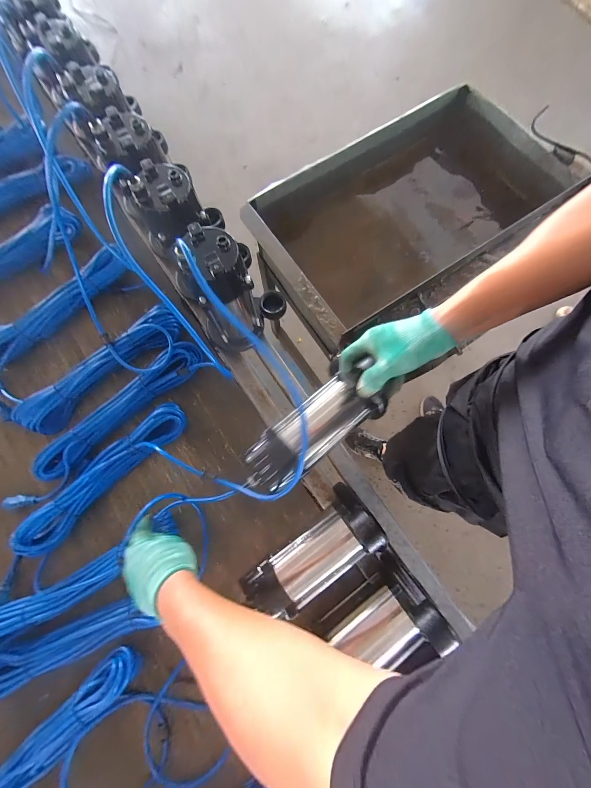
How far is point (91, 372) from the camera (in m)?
0.54
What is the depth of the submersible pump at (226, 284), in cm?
50.1
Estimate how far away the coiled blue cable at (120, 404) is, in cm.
55.1
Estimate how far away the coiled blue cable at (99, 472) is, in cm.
52.0
